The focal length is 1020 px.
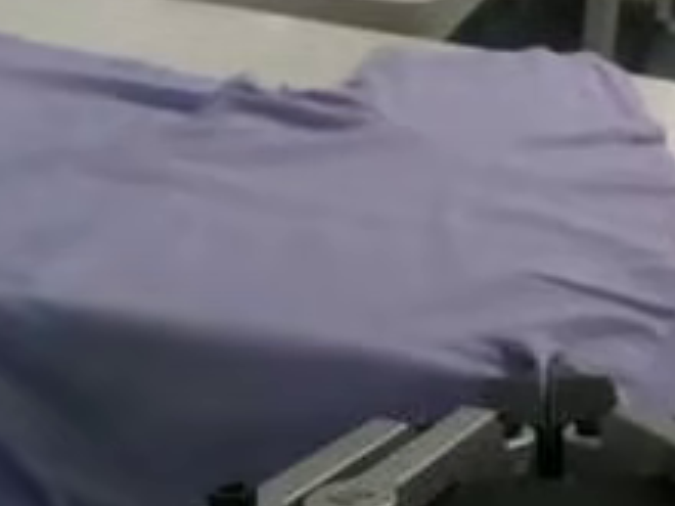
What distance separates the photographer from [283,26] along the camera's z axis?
66.8 centimetres

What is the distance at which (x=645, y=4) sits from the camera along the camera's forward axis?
3.167 m

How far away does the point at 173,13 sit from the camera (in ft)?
2.266

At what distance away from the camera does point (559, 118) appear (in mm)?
523

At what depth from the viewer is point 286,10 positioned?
0.743 metres

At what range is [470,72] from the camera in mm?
581
